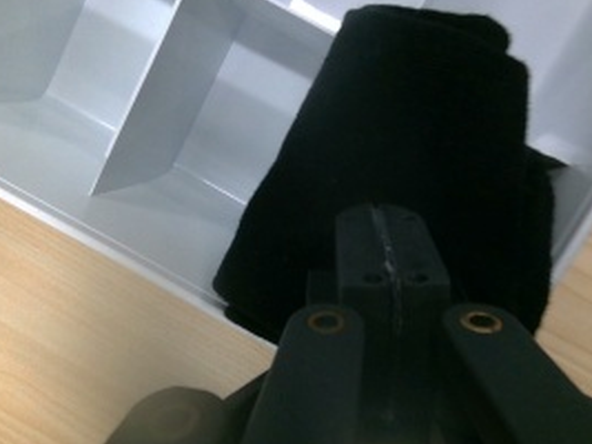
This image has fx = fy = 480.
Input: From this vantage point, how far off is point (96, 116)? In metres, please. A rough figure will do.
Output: Maybe 0.21 m.
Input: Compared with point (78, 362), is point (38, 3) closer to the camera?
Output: yes
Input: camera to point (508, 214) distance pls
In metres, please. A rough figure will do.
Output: Its depth is about 0.10 m.
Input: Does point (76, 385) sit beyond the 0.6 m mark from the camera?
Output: no
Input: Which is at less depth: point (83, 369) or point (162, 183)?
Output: Point (162, 183) sits closer.
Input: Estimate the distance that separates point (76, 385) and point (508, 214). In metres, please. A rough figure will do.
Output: They're about 0.21 m apart.
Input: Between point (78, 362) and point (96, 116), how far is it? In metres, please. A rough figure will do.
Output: approx 0.11 m
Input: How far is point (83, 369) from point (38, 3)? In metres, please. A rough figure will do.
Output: About 0.15 m.
